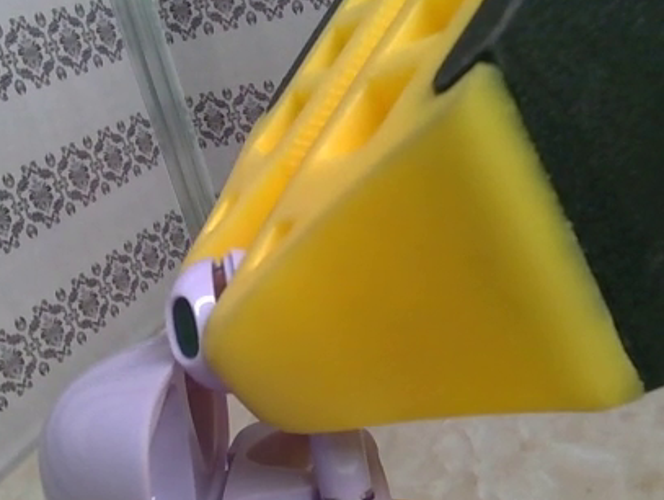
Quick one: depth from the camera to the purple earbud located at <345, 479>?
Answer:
That's 2.8 in.
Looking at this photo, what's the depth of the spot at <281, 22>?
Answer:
I'd say 29.0 in.
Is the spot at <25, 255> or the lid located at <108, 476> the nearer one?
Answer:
Should be the lid located at <108, 476>.
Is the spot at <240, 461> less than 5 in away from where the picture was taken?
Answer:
yep
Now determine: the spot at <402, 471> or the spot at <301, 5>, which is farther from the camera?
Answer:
The spot at <301, 5> is more distant.
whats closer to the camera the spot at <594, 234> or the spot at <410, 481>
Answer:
Looks like the spot at <594, 234>.
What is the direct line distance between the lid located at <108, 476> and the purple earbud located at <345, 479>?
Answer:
Best guess: 1.1 in.
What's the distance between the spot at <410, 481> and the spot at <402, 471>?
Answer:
The distance is about 0.5 in.
